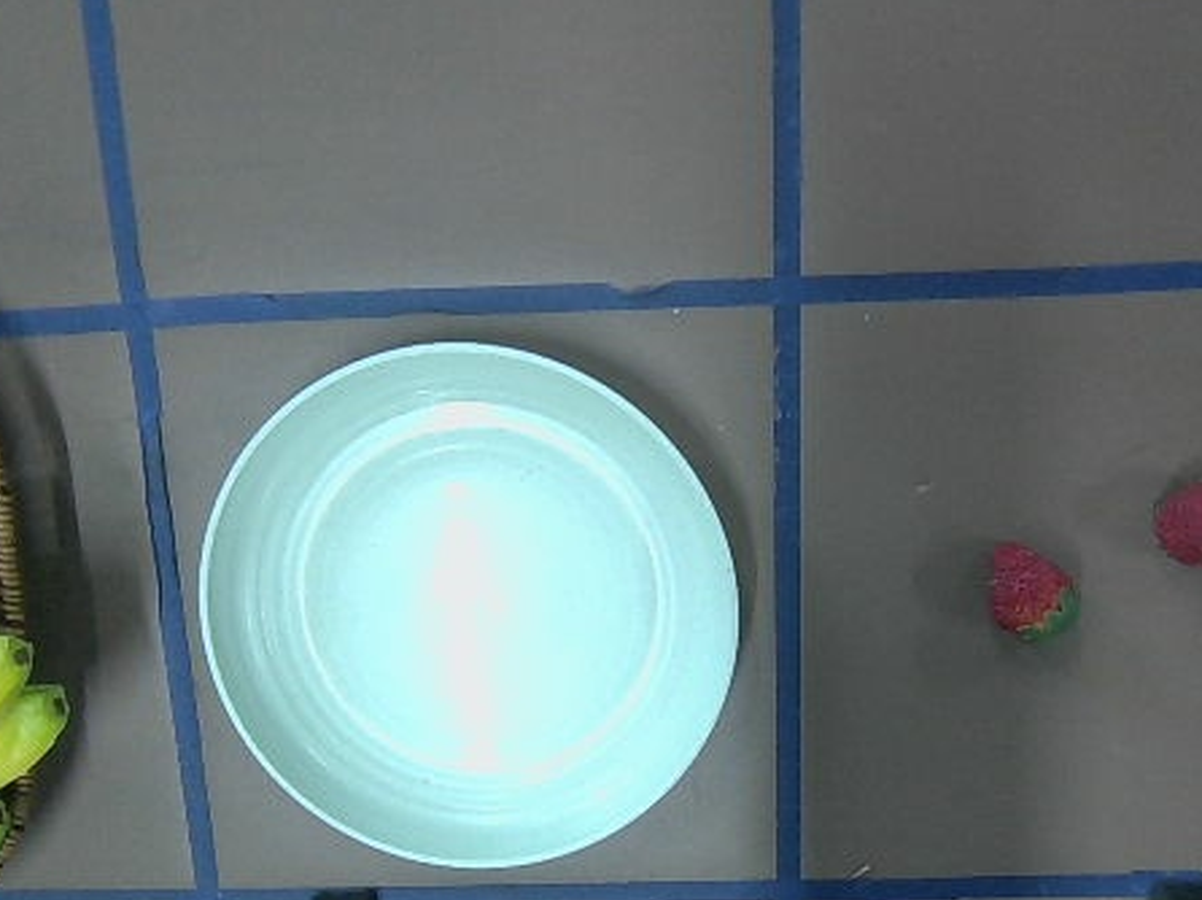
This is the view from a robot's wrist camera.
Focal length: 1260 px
At the same range, which of the strawberry located at column 1036, row 599 or the plate located at column 472, row 591 would return more points to a depth camera?
(a) the strawberry (b) the plate
(b) the plate
For a close-range photo scan at the same distance, which of the plate located at column 472, row 591 or the strawberry located at column 1036, row 599 would take fewer shots to cover completely?
(a) the strawberry (b) the plate
(a) the strawberry
